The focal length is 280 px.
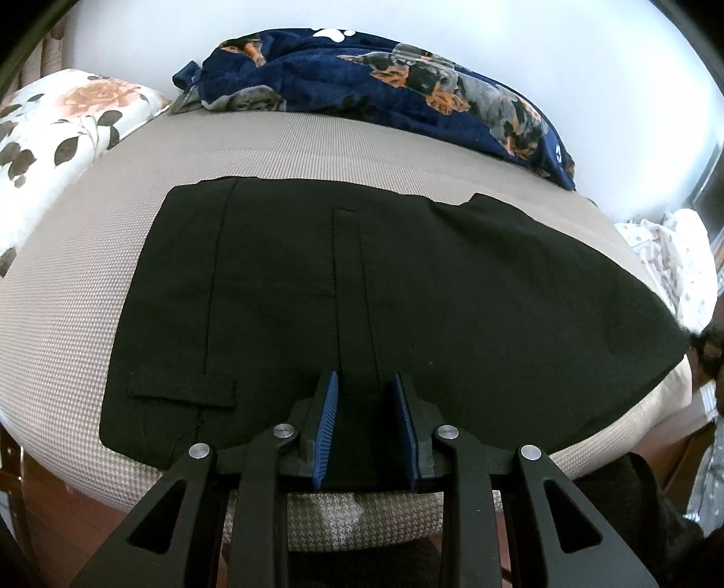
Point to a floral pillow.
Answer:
(54, 131)

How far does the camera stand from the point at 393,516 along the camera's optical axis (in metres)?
0.10

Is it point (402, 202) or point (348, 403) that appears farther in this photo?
point (402, 202)

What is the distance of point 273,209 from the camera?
158 mm

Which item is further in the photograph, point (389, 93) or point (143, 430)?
point (389, 93)

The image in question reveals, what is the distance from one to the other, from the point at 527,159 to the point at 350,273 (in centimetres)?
57.1

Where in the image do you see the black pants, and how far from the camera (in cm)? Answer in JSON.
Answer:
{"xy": [407, 289], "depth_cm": 15.2}

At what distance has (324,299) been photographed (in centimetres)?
13.7

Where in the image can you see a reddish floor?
(54,511)

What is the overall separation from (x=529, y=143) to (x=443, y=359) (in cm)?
55.6

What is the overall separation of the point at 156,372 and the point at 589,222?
722mm

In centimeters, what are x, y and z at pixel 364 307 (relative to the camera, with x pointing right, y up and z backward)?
(0.1, -0.1, -14.0)

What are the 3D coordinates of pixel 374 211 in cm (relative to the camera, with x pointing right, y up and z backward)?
(0.8, 6.3, -18.1)

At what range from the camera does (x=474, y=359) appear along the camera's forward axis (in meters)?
0.14

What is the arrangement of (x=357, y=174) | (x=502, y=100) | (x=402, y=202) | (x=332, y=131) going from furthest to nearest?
(x=502, y=100)
(x=332, y=131)
(x=357, y=174)
(x=402, y=202)

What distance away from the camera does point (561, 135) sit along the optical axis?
514mm

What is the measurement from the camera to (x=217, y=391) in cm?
10.0

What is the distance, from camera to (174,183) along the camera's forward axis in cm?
19.8

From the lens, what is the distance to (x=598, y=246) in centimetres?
37.2

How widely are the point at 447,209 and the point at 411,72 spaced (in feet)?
1.12

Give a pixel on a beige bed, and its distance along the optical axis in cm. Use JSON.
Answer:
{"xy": [281, 144], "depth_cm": 27.4}
